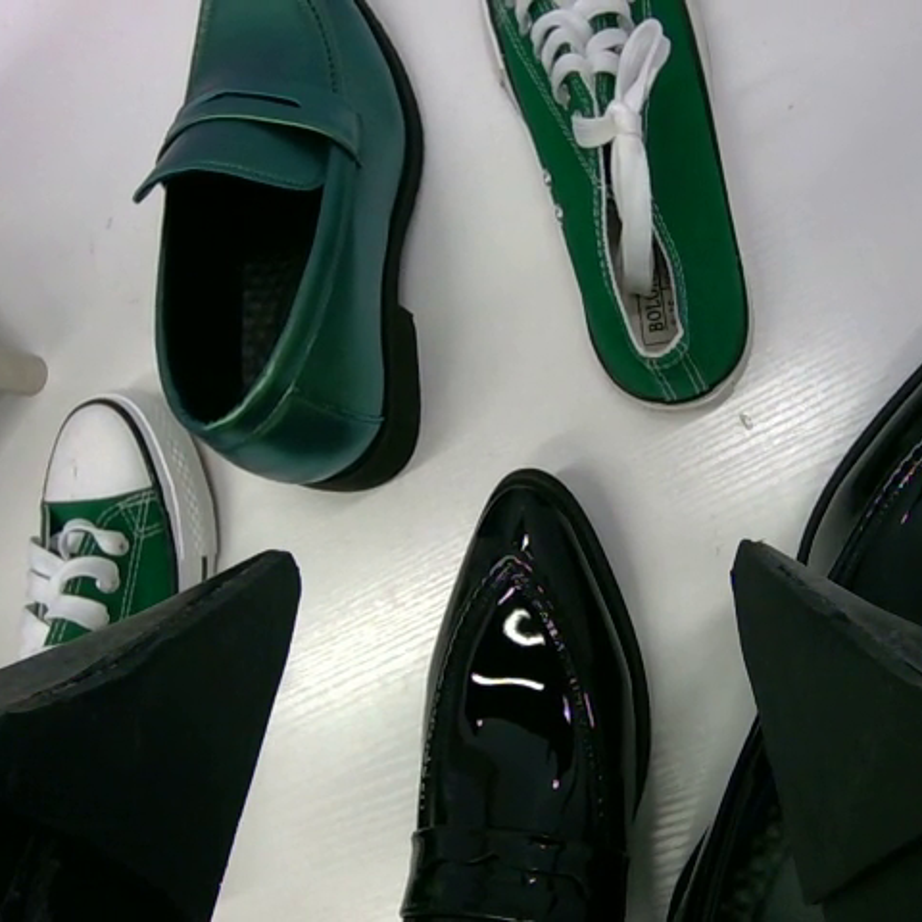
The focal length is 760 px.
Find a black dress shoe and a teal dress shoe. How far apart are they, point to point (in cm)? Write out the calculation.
Black dress shoe: pixel (538, 730), depth ≈ 28.4 cm
Teal dress shoe: pixel (287, 171), depth ≈ 30.9 cm
Offset across the image ≈ 24.3 cm
Depth offset = 30.9 - 28.4 = 2.5 cm
Total distance = sqrt(offset across the image^2 + depth offset^2) = sqrt(24.3^2 + 2.5^2) = 24.4 cm
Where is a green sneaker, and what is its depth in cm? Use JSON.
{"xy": [598, 72], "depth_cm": 28.2}
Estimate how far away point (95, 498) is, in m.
0.358
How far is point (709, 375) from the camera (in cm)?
30.6
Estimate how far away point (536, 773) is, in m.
0.279
